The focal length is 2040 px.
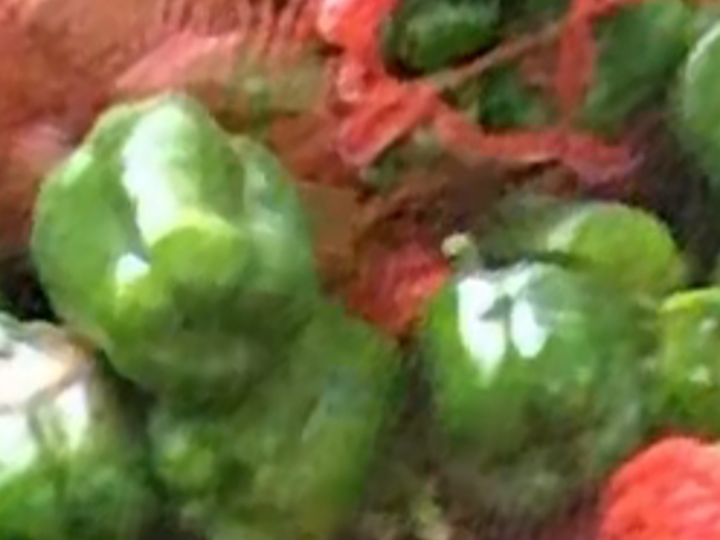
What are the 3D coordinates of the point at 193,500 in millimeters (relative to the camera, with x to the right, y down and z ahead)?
(-61, 84, 739)

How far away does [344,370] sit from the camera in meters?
0.75

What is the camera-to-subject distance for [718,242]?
94.7cm

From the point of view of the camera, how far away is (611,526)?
2.398 feet

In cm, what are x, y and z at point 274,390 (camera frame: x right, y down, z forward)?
(-3.1, 4.4, 74.3)

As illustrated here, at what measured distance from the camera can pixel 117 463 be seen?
0.73m

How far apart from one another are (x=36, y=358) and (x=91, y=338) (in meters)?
0.03

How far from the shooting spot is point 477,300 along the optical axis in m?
0.78

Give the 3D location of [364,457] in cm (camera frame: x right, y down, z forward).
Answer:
(0.2, 6.9, 75.0)

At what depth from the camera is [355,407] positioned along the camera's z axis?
0.75 m

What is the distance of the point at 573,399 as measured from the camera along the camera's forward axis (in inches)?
30.57

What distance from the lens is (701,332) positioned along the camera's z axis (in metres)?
0.79

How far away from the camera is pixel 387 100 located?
0.85 metres
